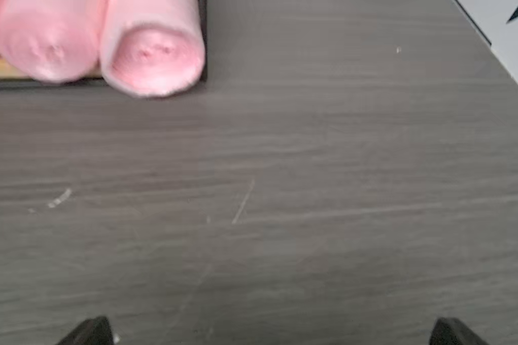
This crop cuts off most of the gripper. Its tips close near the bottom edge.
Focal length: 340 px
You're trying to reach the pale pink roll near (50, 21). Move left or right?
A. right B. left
B.
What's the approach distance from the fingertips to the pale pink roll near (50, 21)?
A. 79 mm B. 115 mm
B.
